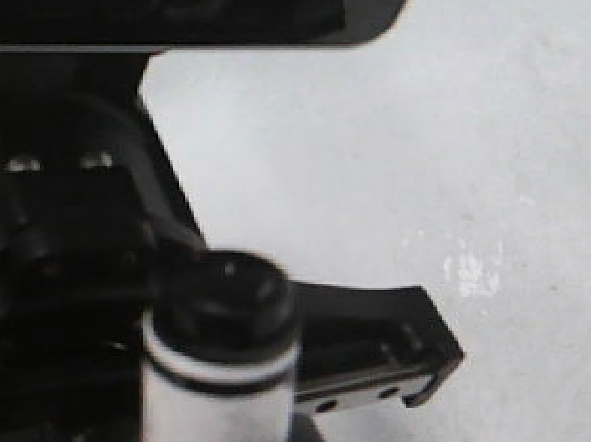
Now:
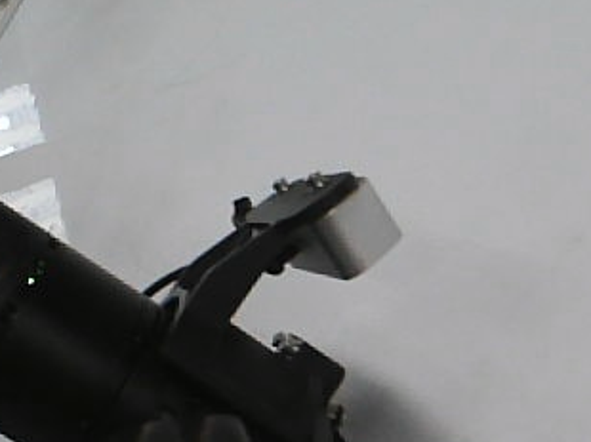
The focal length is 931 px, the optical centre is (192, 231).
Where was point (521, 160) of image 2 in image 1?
out of view
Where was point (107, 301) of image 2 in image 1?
moved
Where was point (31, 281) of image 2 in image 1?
moved
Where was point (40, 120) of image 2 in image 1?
out of view
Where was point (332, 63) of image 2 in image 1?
out of view
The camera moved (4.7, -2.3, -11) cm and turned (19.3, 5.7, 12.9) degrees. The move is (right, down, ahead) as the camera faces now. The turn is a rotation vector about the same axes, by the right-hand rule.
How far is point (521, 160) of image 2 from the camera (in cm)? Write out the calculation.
In image 1: out of view, so can't triangulate
Estimated depth ≈ 38.8 cm
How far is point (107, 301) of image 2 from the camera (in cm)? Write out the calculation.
In image 1: it moved, so can't triangulate
Estimated depth ≈ 26.8 cm
